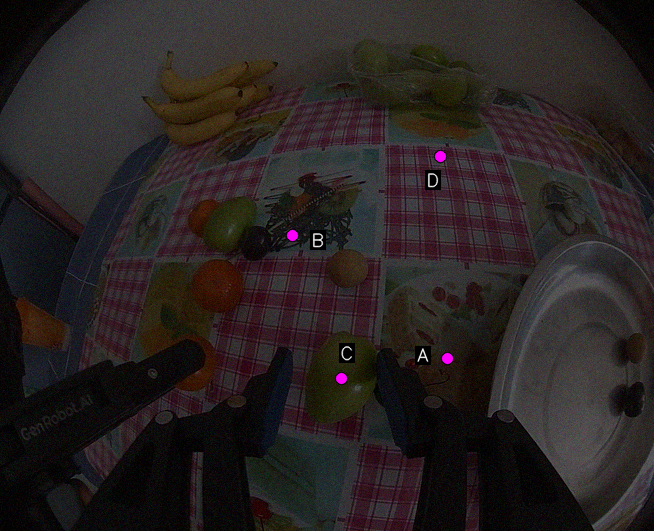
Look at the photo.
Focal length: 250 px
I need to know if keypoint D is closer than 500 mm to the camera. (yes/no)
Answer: yes
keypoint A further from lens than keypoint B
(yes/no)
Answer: no
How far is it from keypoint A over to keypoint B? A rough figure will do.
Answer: about 151 mm
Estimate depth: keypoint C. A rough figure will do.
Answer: about 121 mm
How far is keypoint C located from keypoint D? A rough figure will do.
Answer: about 210 mm
